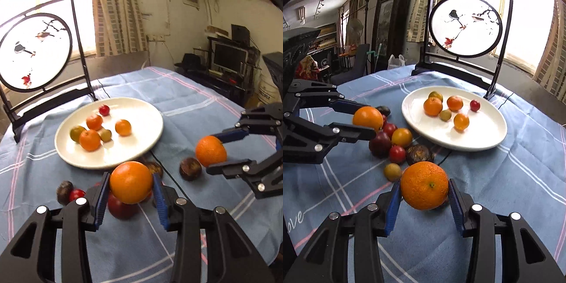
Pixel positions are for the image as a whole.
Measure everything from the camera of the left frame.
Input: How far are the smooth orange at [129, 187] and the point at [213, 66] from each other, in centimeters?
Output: ~171.7 cm
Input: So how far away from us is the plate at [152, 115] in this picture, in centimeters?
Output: ~32.6 cm
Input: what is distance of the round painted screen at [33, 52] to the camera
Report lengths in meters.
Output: ~0.257 m
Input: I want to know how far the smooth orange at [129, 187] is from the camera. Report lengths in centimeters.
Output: ~9.8 cm
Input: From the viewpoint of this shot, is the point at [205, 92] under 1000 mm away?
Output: Yes
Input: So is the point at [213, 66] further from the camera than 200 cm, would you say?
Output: No
